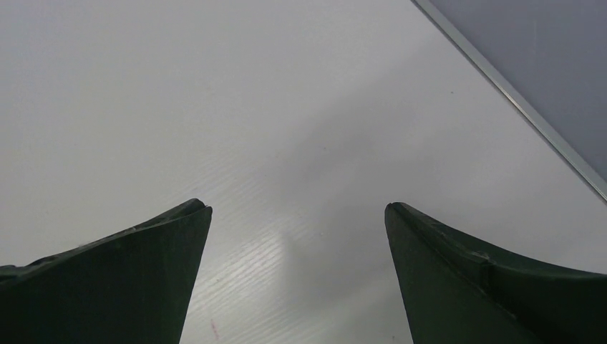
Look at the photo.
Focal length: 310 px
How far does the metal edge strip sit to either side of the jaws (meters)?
0.228 right
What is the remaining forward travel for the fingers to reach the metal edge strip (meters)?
0.072
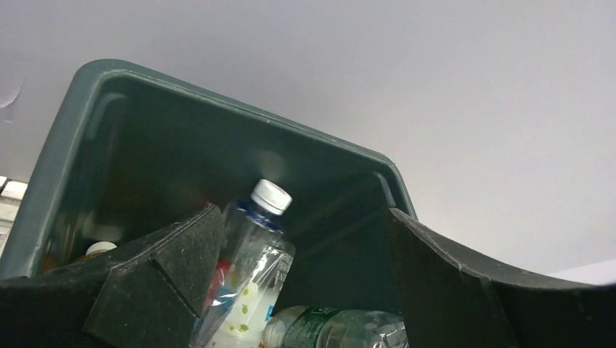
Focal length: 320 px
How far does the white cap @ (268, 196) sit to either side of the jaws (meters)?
0.038 left
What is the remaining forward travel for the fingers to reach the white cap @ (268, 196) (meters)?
0.095
